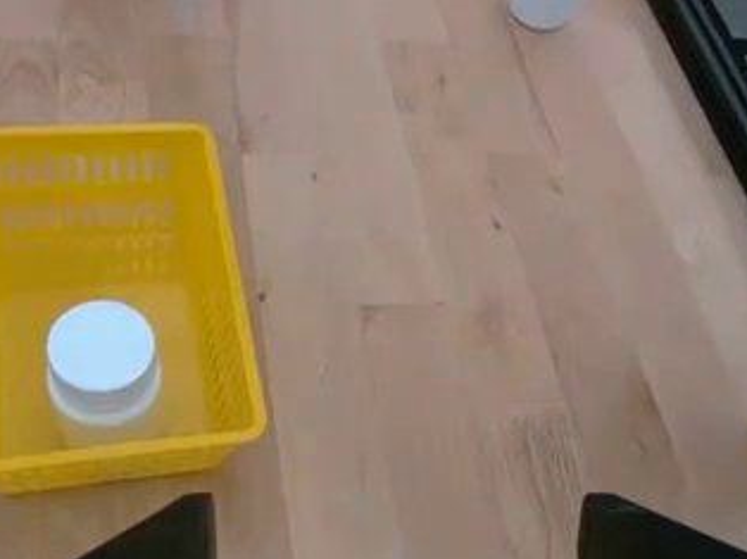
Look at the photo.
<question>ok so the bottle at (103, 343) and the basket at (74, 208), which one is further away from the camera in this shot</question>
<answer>The basket</answer>
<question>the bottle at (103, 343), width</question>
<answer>3.7 cm</answer>
